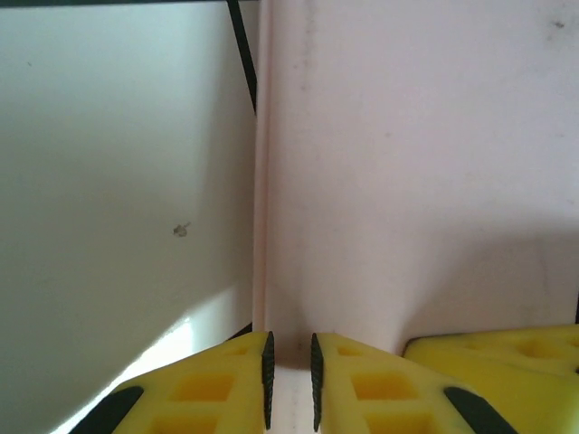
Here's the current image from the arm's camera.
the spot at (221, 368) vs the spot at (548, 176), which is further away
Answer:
The spot at (548, 176)
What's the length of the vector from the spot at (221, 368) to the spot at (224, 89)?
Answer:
7.4 centimeters
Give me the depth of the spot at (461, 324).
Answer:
11.8 centimeters
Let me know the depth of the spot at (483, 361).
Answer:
8.9 centimeters
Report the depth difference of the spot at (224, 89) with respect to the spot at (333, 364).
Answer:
3.0 centimeters
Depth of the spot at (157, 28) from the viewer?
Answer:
8.8 centimeters
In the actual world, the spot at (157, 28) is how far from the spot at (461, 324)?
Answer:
12.6 centimeters
